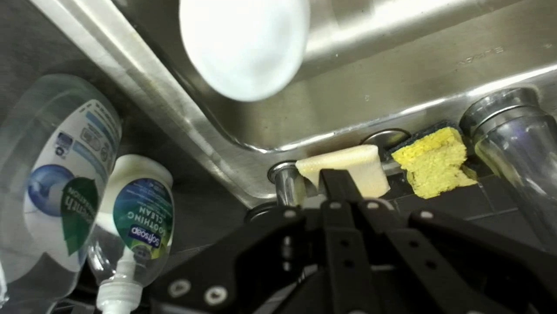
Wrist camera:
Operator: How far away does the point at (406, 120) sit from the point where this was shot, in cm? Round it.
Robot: 29cm
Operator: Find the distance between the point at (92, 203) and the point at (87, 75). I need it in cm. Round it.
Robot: 9cm
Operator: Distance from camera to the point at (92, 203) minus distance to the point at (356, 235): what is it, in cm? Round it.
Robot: 11cm
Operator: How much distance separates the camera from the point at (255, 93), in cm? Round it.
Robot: 15cm
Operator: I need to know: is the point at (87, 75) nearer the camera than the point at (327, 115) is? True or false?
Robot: true
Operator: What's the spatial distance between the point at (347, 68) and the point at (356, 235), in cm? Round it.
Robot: 27cm
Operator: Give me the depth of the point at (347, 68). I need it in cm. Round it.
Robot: 34cm
